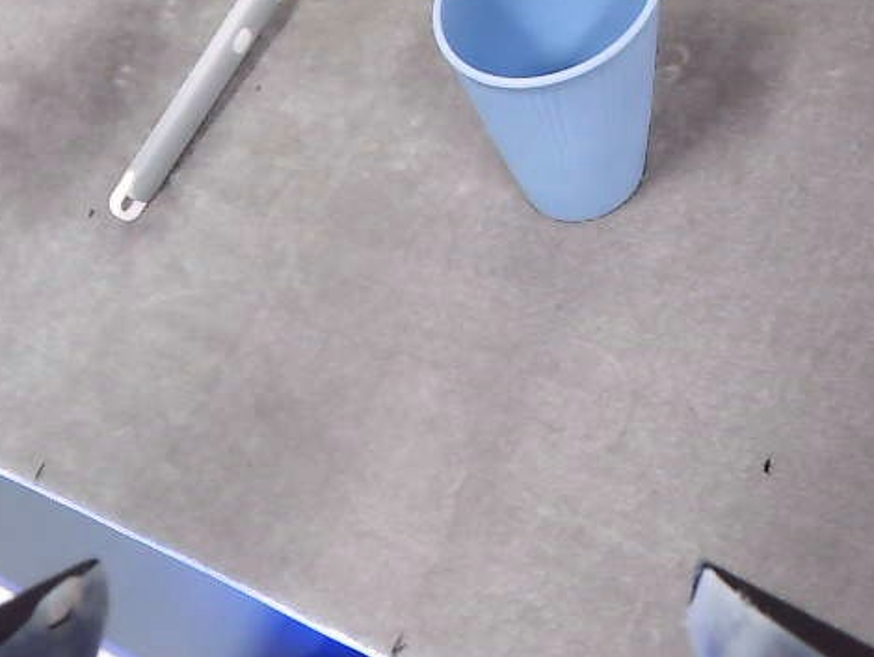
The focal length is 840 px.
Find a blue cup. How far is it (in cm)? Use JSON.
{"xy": [551, 54], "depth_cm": 36.3}
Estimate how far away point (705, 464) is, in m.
0.333
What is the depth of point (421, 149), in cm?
43.3
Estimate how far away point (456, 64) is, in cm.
29.9
